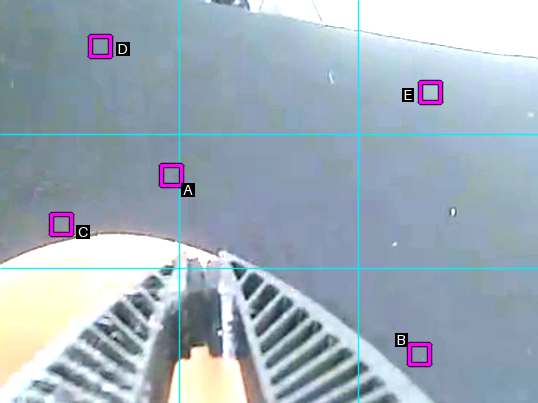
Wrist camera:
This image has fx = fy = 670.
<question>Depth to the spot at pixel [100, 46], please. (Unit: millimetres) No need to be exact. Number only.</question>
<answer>349</answer>
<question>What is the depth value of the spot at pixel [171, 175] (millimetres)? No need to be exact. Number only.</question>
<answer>300</answer>
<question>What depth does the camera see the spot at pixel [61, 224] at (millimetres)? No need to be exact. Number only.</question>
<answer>266</answer>
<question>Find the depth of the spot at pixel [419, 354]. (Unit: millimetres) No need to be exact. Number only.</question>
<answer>271</answer>
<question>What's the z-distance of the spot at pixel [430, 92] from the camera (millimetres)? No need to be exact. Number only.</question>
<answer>404</answer>
